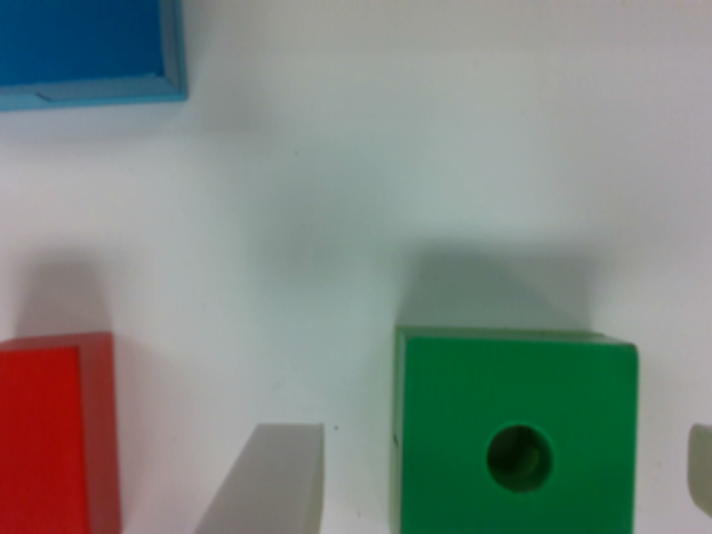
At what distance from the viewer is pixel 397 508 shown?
0.160m

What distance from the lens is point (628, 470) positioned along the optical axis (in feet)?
0.513

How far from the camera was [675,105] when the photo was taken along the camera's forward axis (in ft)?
0.614

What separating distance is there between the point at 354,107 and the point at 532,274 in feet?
0.216

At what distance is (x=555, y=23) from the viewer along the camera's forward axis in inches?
7.31

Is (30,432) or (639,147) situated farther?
(639,147)

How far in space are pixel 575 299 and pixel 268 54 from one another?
0.105m

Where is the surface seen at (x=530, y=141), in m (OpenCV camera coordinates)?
(0.047, -0.034, 0.185)

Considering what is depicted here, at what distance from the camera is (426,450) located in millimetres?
154

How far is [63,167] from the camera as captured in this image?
0.179 meters

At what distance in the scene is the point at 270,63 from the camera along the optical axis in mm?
182

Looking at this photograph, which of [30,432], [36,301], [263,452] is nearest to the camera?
[263,452]

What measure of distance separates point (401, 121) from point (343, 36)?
0.089 feet

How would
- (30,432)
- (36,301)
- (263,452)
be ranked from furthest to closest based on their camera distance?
(36,301) → (30,432) → (263,452)

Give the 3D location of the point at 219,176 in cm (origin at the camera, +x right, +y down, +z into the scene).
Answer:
(-3.7, -2.4, 18.1)

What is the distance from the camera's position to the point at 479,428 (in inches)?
6.08

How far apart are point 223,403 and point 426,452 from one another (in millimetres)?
58

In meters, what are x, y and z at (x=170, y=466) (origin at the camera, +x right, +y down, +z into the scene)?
(-0.049, 0.053, 0.181)

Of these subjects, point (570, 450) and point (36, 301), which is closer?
point (570, 450)

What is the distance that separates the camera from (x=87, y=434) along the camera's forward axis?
15.7 centimetres

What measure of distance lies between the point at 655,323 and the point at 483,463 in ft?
0.223

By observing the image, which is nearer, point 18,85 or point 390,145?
point 18,85

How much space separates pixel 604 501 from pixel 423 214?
0.082m
